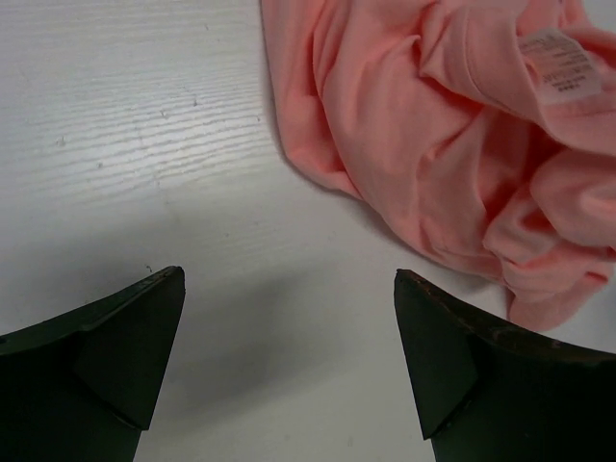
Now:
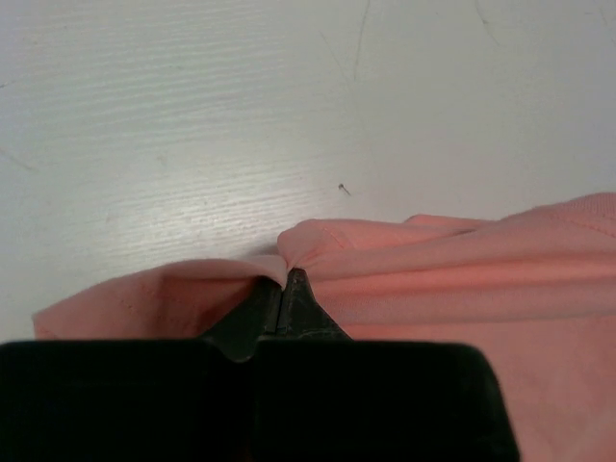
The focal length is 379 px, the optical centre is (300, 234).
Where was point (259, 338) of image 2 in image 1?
on the gripper
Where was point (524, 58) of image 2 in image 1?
out of view
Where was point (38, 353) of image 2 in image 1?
on the gripper
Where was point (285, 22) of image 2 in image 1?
out of view
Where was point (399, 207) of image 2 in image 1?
out of view
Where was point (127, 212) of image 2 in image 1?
out of view
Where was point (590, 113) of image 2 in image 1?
out of view
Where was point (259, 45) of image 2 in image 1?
out of view
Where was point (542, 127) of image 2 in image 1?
out of view
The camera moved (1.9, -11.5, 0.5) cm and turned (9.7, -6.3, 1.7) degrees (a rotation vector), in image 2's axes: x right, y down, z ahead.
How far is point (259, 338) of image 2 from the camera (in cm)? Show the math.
In image 1: it moves with the camera, so can't triangulate
Depth by eye ≈ 7.9 cm
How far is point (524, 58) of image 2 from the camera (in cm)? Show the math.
In image 1: out of view, so can't triangulate
Depth by eye ≈ 28.6 cm
